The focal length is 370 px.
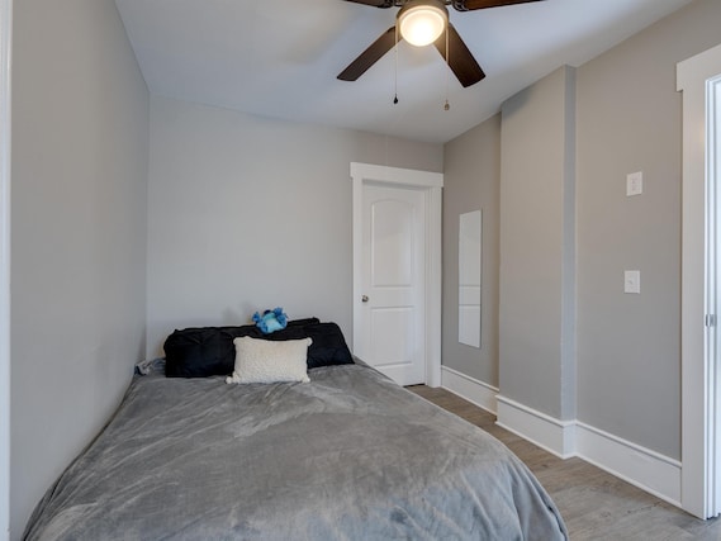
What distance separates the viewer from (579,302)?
2.38 metres

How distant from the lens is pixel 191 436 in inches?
57.8

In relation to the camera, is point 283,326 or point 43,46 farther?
point 283,326

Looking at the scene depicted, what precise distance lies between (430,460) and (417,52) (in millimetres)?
2156

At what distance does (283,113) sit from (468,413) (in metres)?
2.91

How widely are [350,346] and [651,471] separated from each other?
2.18 m

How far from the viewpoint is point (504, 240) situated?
9.31ft

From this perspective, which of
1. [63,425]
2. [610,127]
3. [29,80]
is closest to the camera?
[29,80]

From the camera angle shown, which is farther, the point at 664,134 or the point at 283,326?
the point at 283,326

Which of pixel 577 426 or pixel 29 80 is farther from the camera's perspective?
pixel 577 426

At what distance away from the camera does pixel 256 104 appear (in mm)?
2922

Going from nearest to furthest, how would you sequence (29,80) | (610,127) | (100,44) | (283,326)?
(29,80) < (100,44) < (610,127) < (283,326)

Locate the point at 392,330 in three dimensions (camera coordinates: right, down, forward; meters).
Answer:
(0.32, 0.59, 3.71)

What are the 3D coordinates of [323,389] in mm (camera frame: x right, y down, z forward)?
(-196, 641, 2018)

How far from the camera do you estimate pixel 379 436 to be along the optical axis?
4.63 ft

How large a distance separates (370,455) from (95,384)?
47.9 inches

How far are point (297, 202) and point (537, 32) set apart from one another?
2.05m

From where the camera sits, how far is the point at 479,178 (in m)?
3.31

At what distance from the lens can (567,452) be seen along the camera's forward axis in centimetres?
235

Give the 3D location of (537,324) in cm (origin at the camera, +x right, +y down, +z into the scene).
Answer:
(122, 37, 254)

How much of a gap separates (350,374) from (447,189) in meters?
2.24

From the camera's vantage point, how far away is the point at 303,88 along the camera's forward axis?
2663mm

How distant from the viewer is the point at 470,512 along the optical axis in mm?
1186
